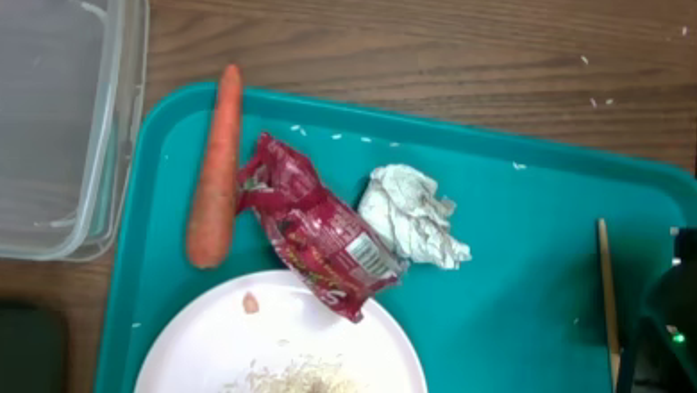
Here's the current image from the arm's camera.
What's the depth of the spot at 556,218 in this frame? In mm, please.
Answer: It's 418 mm away.
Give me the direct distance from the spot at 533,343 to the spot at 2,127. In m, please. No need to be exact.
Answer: Somewhere around 0.38 m.
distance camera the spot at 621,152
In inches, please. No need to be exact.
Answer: Depth: 17 in.
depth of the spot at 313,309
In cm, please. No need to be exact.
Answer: About 38 cm from the camera.
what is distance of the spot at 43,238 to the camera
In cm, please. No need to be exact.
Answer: Roughly 36 cm.
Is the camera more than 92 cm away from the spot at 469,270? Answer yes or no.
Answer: no
